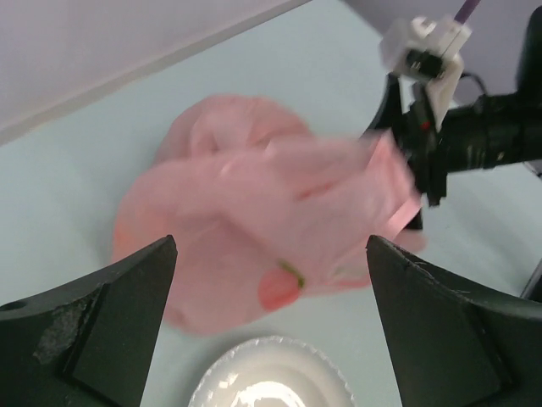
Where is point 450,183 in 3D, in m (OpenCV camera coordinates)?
(0.337, -0.032, 0.616)

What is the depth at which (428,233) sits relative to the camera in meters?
0.558

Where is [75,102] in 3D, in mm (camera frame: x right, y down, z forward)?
(-301, -151, 511)

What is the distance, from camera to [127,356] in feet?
0.333

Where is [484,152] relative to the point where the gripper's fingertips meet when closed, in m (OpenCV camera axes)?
(0.175, -0.057, 0.116)

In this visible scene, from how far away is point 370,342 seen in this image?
45.9 cm

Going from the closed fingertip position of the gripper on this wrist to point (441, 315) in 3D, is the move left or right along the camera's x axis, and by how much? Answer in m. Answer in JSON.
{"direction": "right", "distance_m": 0.046}

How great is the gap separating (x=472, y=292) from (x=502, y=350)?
2.2 cm

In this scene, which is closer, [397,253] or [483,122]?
[397,253]

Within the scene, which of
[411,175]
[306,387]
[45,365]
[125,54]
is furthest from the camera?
[125,54]

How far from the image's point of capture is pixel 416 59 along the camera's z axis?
24.4 cm

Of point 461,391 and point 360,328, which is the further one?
point 360,328

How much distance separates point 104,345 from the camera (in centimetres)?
8.8

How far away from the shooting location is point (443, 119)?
26.8 cm

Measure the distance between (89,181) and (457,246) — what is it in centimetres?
59.3

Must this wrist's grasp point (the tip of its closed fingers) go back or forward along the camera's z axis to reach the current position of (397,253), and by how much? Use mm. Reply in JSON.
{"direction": "back", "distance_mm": 31}

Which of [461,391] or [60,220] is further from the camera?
[60,220]

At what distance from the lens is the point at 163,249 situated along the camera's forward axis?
0.445ft

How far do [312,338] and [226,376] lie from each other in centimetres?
12.4

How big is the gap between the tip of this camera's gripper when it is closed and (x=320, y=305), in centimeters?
34.8

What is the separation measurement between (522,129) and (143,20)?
515 mm

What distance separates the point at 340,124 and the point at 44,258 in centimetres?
50.1

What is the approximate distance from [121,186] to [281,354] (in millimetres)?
315

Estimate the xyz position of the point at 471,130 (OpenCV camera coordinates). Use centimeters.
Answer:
(16.0, -5.6, 26.2)

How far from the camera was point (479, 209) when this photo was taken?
60.7 centimetres

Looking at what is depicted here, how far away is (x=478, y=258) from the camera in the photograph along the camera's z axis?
563 mm

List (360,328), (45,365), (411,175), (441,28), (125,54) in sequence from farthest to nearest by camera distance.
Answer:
(125,54) → (360,328) → (411,175) → (441,28) → (45,365)
